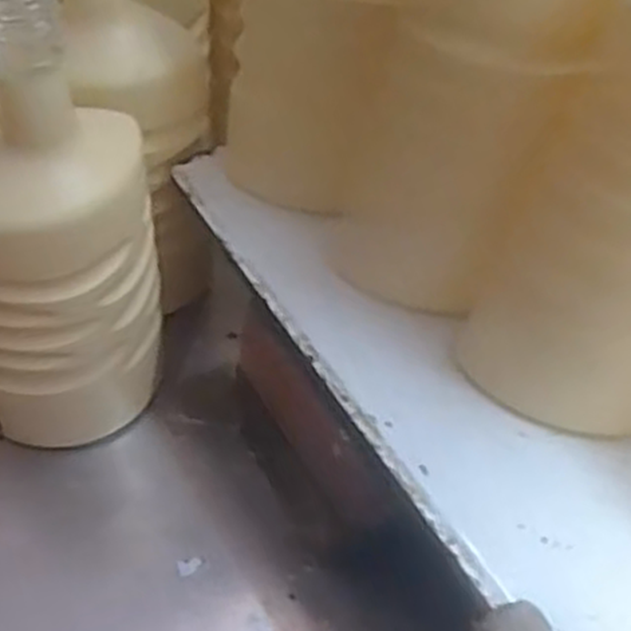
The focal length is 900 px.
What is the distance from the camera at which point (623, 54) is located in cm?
30.8

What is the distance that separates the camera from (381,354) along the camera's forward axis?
0.406 metres

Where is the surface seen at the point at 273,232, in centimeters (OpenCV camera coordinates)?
(-2.1, -4.0, 44.8)

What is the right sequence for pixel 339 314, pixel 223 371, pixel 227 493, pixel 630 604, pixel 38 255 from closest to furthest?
pixel 630 604 → pixel 38 255 → pixel 339 314 → pixel 227 493 → pixel 223 371

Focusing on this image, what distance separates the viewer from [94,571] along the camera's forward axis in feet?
1.460

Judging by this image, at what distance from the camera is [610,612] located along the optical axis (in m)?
0.334

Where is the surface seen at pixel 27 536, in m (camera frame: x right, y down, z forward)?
(-0.152, 0.116, 0.453)

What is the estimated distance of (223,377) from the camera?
0.532 meters

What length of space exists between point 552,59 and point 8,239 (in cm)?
21.4

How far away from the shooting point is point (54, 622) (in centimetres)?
42.4

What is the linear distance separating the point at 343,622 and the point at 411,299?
165mm

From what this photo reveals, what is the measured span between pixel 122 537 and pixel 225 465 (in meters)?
0.073

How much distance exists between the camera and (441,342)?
0.407 m

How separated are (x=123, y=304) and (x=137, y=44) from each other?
12.1 cm

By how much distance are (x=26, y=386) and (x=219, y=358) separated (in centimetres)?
13.5

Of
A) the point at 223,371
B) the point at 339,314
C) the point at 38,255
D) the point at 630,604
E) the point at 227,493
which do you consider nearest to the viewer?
the point at 630,604

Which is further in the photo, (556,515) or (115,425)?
(115,425)

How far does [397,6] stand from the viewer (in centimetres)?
36.6

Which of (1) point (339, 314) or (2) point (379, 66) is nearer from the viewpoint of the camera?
(2) point (379, 66)

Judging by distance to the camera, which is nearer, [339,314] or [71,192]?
[71,192]

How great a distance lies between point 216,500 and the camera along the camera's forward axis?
0.480m

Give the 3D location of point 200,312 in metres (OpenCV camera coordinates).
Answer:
(-0.073, -0.001, 0.561)

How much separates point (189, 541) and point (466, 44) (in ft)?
0.888
